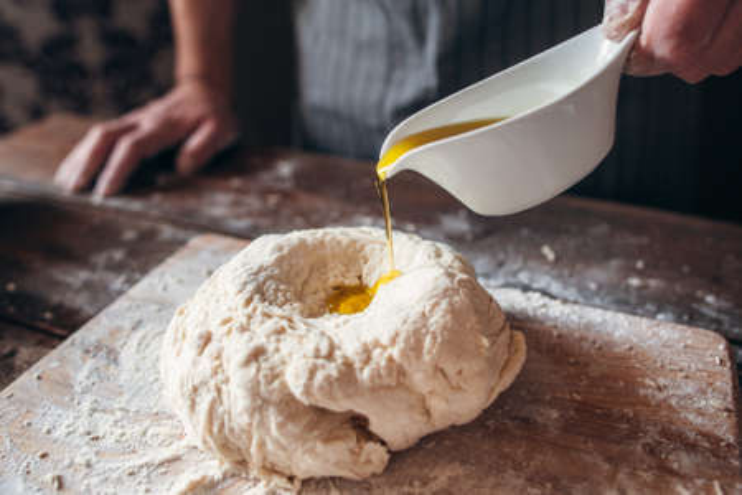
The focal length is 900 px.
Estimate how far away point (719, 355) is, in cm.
62.0
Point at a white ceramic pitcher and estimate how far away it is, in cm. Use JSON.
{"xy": [530, 132], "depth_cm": 56.3}
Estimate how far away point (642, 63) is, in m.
0.585
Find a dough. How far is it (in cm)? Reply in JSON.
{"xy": [335, 363], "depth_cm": 54.7}
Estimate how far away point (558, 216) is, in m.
0.818
